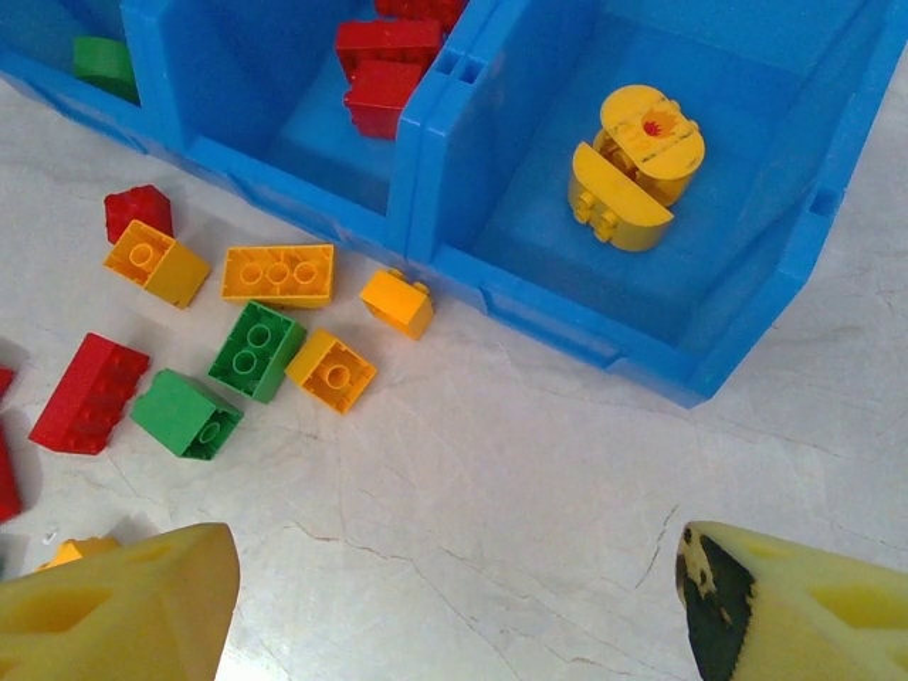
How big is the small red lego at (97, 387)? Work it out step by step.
Actual size ≈ 6.3 cm
Opposite edges: (61, 452), (121, 345)
Apparent size = sqrt((121 - 61)^2 + (452 - 345)^2) = 123 px
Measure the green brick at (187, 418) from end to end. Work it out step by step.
Actual size ≈ 4.7 cm
Opposite edges: (148, 391), (222, 443)
Apparent size = sqrt((222 - 148)^2 + (443 - 391)^2) = 90 px
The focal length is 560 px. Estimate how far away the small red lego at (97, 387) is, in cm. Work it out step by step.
Depth = focal length * actual size / apparent size = 560 * 6.3 / 123 = 28.7 cm
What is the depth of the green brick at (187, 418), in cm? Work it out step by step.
Depth = focal length * actual size / apparent size = 560 * 4.7 / 90 = 29.2 cm
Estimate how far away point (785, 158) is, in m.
0.269
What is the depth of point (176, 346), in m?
0.332
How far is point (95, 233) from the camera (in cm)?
36.0
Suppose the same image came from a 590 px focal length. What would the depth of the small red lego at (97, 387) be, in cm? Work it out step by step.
Depth = focal length * actual size / apparent size = 590 * 6.3 / 123 = 30.2 cm
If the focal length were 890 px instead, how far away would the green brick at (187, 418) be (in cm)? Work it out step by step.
Depth = focal length * actual size / apparent size = 890 * 4.7 / 90 = 46.5 cm
